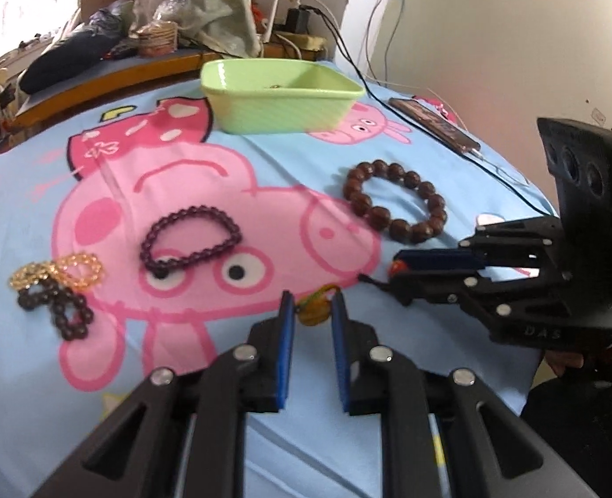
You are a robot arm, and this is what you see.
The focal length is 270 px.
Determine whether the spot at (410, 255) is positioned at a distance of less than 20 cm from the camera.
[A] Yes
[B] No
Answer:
[A]
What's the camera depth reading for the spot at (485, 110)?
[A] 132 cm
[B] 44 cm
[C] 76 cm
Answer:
[B]
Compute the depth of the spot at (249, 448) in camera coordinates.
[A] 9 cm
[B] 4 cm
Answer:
[A]
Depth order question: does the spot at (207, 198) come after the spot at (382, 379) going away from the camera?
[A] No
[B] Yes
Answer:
[B]
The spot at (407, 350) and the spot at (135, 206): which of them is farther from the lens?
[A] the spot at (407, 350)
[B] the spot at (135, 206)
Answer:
[B]
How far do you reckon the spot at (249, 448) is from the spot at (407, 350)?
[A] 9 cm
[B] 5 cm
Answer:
[A]
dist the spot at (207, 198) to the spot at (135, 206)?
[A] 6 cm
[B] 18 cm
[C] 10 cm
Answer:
[A]
